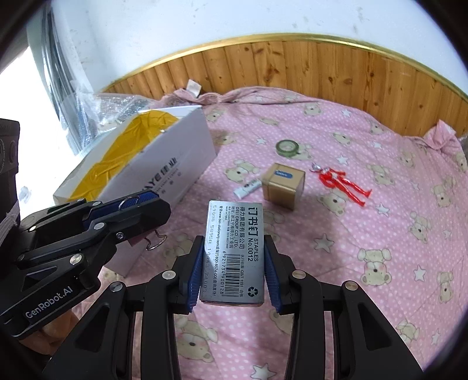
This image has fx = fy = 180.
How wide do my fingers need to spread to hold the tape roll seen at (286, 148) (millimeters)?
~48 millimeters
